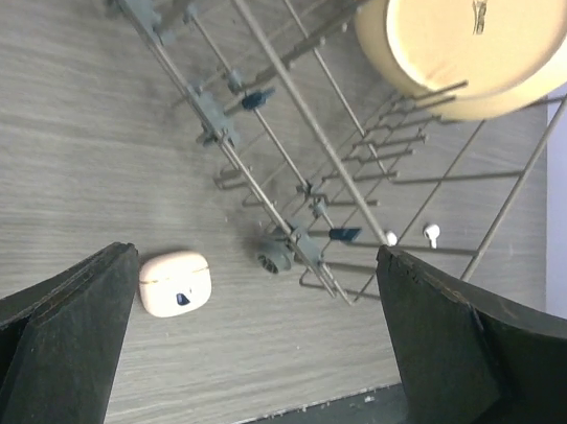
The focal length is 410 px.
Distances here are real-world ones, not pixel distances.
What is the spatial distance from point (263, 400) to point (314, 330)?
0.080m

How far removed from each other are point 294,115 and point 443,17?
14.6 cm

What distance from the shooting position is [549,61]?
320 millimetres

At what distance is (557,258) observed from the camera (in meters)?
0.737

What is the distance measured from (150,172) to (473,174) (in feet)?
1.466

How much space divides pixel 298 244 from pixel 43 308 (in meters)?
0.205

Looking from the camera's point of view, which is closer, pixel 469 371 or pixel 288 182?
pixel 469 371

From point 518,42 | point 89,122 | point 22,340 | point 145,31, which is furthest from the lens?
point 518,42

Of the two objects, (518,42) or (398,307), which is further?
(518,42)

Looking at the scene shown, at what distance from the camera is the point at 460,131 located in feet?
1.832

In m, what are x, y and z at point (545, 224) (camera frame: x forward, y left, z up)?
(0.713, -0.447, -0.020)

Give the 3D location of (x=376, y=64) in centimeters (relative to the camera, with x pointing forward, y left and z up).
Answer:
(39.2, -8.8, 14.1)

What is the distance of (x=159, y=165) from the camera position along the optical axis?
1.016ft

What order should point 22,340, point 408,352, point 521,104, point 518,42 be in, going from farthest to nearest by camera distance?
point 521,104, point 518,42, point 408,352, point 22,340

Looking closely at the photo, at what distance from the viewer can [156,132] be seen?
0.308 m

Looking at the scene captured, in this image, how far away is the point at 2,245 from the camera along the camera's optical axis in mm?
248

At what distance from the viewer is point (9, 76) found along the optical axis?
0.251m

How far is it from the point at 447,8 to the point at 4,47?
0.321 meters

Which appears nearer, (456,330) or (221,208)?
(456,330)

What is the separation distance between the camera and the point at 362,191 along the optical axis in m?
0.442

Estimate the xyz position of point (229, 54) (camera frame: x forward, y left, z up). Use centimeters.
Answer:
(34.0, 4.5, 13.2)

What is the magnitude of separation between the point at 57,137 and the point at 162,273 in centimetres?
11.7

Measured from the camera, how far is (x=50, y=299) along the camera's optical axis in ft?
0.303
